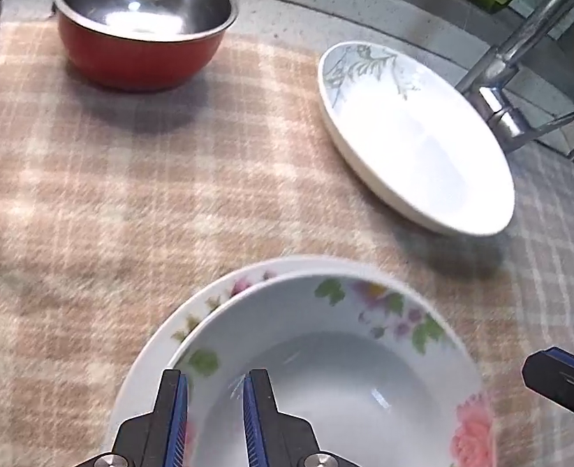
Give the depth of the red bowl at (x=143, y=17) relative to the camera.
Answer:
I'd say 25 cm.
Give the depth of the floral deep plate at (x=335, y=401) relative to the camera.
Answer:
I'd say 19 cm.
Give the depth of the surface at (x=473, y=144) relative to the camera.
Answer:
I'd say 34 cm.
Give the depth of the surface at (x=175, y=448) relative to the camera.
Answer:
I'd say 8 cm.
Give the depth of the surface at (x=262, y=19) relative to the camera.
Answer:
I'd say 39 cm.
